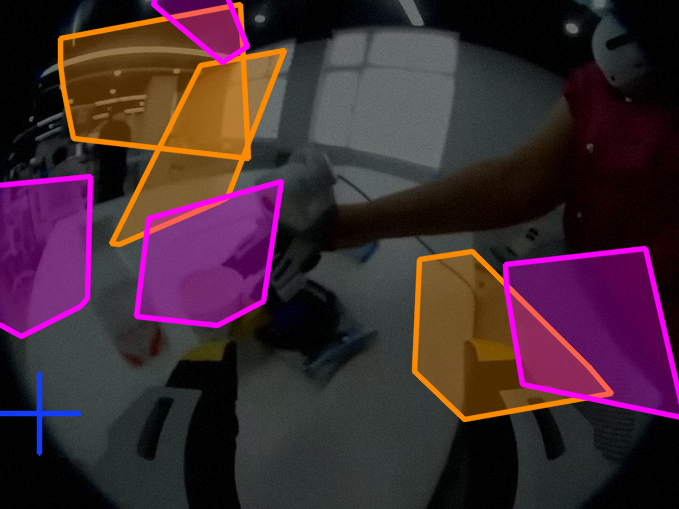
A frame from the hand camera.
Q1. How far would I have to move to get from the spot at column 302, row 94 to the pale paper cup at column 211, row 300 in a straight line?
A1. approx 336.6 centimetres

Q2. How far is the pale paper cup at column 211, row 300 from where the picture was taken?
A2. The pale paper cup at column 211, row 300 sits about 16.9 centimetres away.

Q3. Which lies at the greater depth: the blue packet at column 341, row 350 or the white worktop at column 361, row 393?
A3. I'd go with the blue packet.

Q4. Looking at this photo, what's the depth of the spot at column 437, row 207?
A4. Roughly 23.5 centimetres.

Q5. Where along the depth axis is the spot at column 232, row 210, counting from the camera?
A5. The spot at column 232, row 210 sits about 58.2 centimetres away.

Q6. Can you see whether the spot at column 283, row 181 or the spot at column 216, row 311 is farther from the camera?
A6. The spot at column 283, row 181 is the farther one.

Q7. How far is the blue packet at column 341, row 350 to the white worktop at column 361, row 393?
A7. I'd say 5.3 centimetres.

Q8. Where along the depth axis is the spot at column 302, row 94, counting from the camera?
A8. I'd say 261.8 centimetres.

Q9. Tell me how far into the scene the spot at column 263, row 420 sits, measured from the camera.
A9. About 14.7 centimetres.

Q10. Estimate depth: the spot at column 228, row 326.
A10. It's 17.7 centimetres away.

